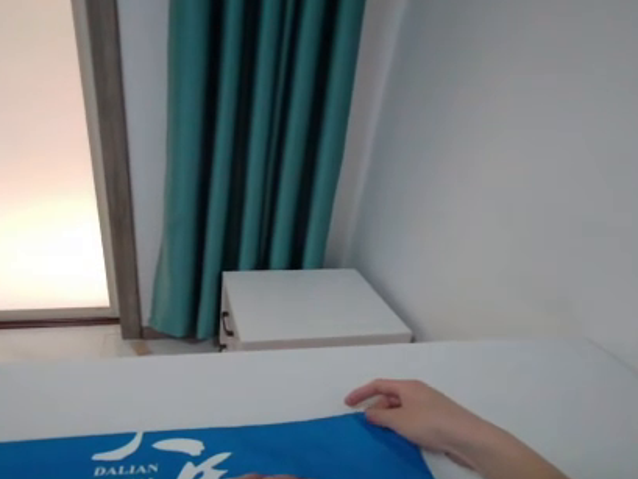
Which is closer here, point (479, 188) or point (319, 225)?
point (479, 188)

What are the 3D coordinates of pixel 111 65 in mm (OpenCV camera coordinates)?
(-501, -553, 1168)

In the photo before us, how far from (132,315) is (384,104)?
1.208 m

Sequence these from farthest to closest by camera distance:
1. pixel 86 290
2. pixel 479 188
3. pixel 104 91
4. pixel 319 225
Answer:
pixel 86 290, pixel 319 225, pixel 104 91, pixel 479 188

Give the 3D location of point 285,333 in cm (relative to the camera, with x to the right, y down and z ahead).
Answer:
(-8.8, 31.2, 121.0)

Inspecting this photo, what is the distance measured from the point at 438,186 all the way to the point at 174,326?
3.407 ft

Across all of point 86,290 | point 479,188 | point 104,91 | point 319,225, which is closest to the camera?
point 479,188

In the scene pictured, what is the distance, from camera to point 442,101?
44.26 inches

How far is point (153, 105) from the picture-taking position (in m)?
1.183

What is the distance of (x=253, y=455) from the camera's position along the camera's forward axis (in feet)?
1.396

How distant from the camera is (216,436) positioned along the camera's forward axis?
439 millimetres

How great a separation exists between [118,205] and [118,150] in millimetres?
214

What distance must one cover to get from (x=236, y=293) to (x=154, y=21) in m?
0.898

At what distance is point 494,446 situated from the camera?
1.184 feet

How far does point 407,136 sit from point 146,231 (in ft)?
2.643

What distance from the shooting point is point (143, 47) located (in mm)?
1128

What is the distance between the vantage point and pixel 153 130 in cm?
121.9

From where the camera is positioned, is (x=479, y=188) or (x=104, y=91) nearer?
(x=479, y=188)

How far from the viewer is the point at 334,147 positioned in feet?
4.246

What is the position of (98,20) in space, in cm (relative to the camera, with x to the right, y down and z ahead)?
(-50.4, -66.0, 111.0)

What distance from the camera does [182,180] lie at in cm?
126.1

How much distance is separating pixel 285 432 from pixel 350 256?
1.198 meters
